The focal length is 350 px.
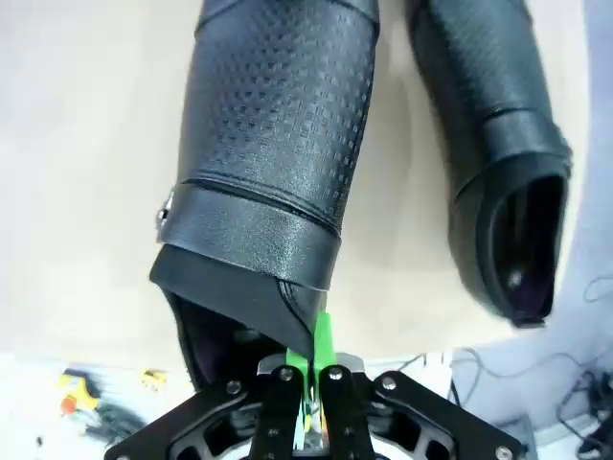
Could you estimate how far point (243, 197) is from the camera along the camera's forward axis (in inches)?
3.95

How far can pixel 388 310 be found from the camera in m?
0.308

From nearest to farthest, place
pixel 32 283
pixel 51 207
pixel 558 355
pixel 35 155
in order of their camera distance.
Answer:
pixel 35 155
pixel 51 207
pixel 32 283
pixel 558 355

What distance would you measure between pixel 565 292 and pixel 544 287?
1.610 m

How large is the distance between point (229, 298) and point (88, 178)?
0.236 m

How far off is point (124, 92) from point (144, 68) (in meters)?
0.025

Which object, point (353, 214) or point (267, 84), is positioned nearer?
point (267, 84)

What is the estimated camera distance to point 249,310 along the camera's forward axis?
0.102 metres

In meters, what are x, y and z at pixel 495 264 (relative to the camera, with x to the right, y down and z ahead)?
(0.109, 0.017, 0.179)

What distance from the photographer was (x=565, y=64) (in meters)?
0.185

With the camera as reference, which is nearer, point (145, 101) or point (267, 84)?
point (267, 84)

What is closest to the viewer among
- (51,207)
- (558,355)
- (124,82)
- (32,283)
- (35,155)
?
(124,82)

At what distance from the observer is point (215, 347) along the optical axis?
0.414ft

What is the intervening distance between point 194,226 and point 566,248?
1.063 ft

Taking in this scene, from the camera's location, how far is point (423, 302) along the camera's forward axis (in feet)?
0.986

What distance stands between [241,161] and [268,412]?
72 mm

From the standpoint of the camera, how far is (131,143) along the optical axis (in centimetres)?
24.0

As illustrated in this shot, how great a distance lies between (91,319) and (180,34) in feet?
1.060

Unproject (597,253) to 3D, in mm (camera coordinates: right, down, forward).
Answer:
(1369, 87, 1224)

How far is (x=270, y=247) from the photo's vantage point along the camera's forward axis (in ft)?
0.328

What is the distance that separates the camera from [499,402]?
1730 millimetres

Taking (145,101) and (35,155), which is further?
(35,155)

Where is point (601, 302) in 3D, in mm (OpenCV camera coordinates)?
(1593, 362, 1358)
